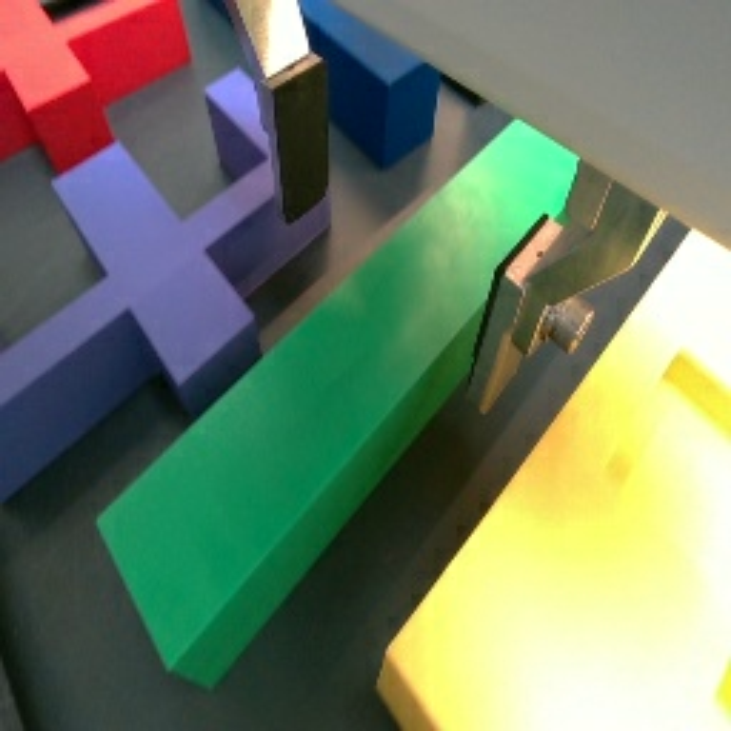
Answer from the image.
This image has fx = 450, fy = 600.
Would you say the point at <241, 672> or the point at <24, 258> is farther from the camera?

The point at <24, 258>.

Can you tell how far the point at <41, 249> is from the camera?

20.7 cm.

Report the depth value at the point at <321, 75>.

14.1 cm.

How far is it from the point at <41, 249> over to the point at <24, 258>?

0.7 cm.

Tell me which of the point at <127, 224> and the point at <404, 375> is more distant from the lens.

The point at <127, 224>.

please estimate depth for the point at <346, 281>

15.1 cm.

